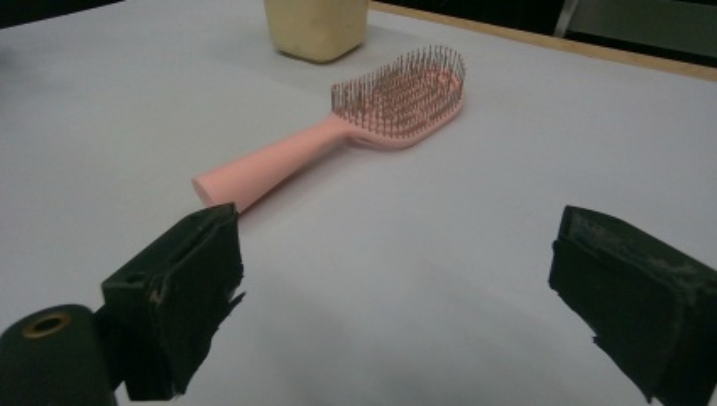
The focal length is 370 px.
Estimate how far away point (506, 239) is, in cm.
19.9
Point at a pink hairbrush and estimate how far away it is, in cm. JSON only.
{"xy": [394, 105], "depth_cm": 27.8}
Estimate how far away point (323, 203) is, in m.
0.221
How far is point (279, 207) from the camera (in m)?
0.219
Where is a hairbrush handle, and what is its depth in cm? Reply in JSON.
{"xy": [237, 181], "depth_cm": 19.9}
